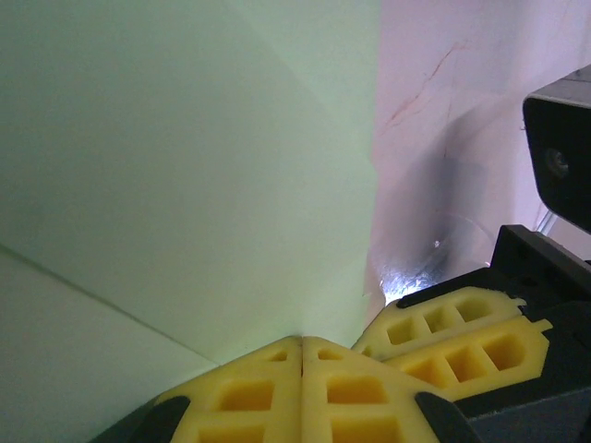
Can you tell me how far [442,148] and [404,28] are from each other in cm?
5.2

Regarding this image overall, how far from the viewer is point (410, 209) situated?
0.395 ft

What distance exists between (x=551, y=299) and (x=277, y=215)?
0.101 metres

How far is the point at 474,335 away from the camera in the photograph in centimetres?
10.6

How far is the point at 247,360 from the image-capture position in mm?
77

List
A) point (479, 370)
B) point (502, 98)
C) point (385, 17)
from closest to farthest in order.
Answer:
point (385, 17) < point (479, 370) < point (502, 98)

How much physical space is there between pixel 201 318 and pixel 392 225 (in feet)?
0.229

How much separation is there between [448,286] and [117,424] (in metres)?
0.111

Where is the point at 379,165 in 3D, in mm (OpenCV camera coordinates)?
(22, -14, 95)

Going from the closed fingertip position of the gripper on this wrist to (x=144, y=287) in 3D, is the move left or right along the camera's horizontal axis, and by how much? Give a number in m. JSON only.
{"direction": "left", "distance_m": 0.024}

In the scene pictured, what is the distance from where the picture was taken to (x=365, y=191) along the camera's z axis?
0.094 meters

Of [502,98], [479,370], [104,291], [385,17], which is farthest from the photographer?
[502,98]

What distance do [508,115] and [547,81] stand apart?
62mm

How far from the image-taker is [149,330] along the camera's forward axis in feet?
0.188

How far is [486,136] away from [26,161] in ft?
0.535

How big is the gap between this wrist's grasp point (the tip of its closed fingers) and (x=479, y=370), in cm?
5.0

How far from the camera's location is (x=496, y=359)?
10.6 cm

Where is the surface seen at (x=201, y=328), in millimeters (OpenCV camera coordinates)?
(-17, 20, 66)

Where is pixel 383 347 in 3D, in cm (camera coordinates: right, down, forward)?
(2.8, 4.1, 11.6)

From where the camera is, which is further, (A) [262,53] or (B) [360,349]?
(B) [360,349]

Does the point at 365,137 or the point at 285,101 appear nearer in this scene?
the point at 285,101

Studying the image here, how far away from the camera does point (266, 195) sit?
67mm

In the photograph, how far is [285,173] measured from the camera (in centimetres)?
6.9

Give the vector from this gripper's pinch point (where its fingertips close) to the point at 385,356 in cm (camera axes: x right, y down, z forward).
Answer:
(2.7, 0.8, 2.0)

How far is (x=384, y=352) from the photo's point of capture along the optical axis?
0.115 meters

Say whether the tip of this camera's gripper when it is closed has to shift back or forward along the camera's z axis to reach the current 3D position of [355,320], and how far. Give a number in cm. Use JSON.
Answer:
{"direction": "forward", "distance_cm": 2.4}

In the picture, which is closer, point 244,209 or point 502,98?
point 244,209
